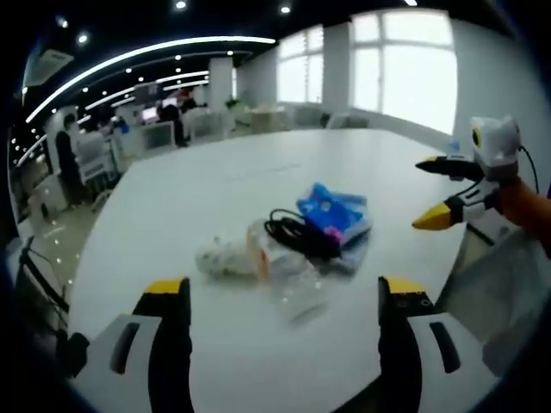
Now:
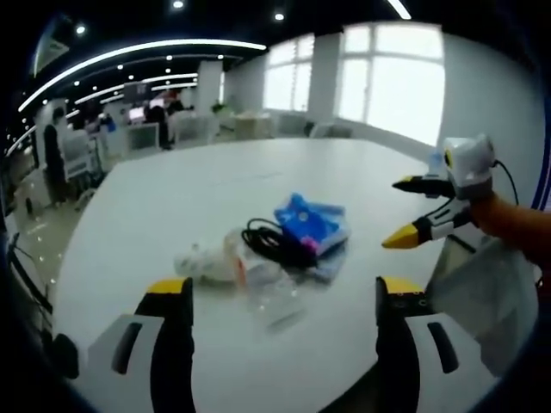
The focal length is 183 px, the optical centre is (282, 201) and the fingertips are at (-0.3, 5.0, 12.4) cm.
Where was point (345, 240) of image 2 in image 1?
[368, 230]
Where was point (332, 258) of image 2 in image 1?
[355, 249]
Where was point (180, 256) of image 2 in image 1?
[201, 250]
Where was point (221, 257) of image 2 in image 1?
[243, 249]
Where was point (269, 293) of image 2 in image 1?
[292, 285]
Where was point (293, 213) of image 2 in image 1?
[315, 203]
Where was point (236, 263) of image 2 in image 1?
[259, 255]
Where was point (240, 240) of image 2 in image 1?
[263, 231]
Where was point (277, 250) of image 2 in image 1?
[301, 241]
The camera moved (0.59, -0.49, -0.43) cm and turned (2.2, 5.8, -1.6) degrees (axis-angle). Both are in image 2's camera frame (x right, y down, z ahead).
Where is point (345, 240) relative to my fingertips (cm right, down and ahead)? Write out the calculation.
Same point in image 1: (368, 230)
Lens distortion: small
Without the rotation = (368, 230) rotated by (-2.2, -5.8, 1.6) degrees = (346, 238)
Shift in y = 238 - 240 = -2 px, too small to triangulate
Depth ~ 33.3 cm
Right of the camera ~ 12.1 cm
Down from the camera ~ 7.5 cm
Offset = (right, down, depth) - fingertips = (12.1, 7.5, 33.3) - (-0.3, 5.0, 12.4) = (12.4, 2.5, 20.9) cm
Between the fingers? no
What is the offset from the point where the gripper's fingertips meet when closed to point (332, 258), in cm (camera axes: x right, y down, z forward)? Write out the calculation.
Same point in image 1: (355, 249)
Lens distortion: small
Without the rotation = (355, 249) rotated by (-2.2, -5.8, 1.6) degrees = (334, 257)
Shift in x = 334 - 332 = 2 px, too small to triangulate
Depth ~ 30.0 cm
Right of the camera ~ 8.7 cm
Down from the camera ~ 9.9 cm
Offset = (right, down, depth) - fingertips = (8.7, 9.9, 30.0) - (-0.3, 5.0, 12.4) = (9.0, 4.9, 17.6) cm
Between the fingers? no
